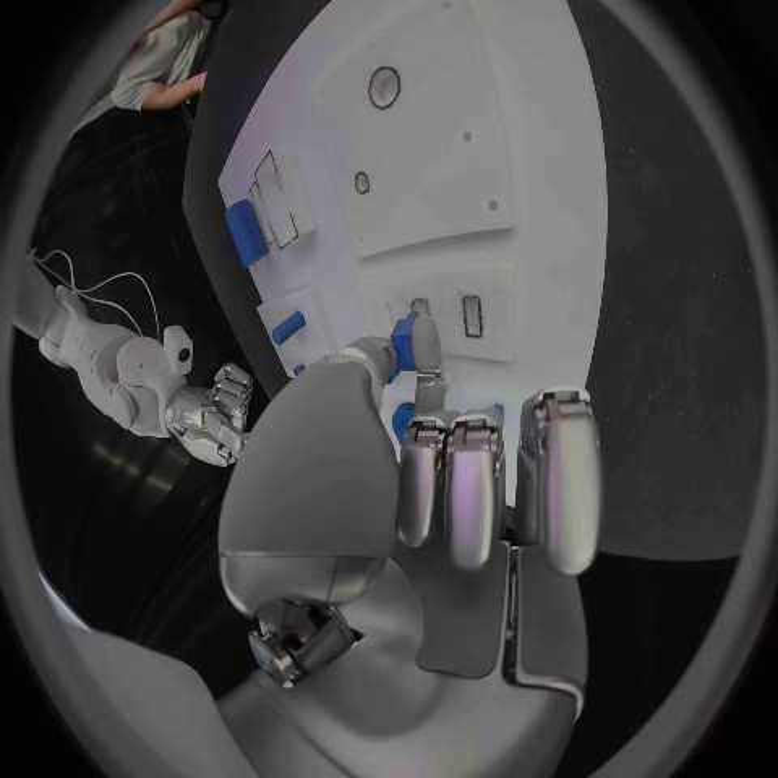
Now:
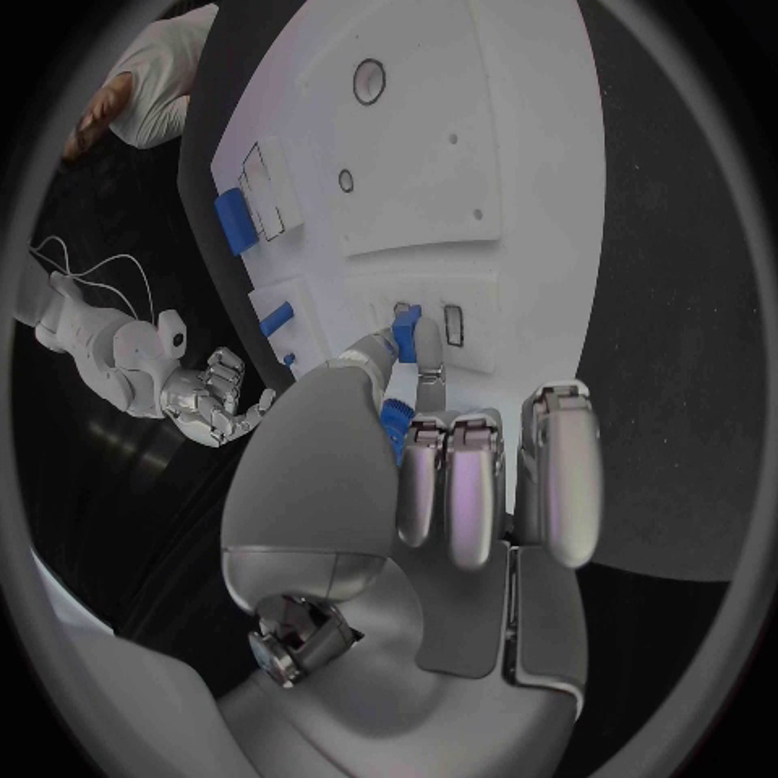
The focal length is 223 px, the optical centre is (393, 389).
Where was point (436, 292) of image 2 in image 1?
[454, 284]
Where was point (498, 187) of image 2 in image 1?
[509, 179]
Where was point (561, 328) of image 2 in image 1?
[575, 309]
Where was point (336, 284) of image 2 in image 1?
[350, 287]
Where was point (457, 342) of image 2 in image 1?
[476, 333]
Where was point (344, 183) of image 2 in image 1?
[360, 186]
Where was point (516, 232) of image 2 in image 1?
[527, 221]
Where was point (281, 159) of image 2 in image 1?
[293, 167]
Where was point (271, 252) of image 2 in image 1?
[282, 261]
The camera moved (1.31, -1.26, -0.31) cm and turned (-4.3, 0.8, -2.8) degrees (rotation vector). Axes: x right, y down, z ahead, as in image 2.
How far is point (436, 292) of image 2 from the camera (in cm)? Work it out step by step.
Match in image 1: (454, 284)
Lens distortion: too large to triangulate
Depth ~ 13.5 cm
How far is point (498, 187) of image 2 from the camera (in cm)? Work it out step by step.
Match in image 1: (509, 179)
Lens distortion: too large to triangulate
Depth ~ 8.5 cm
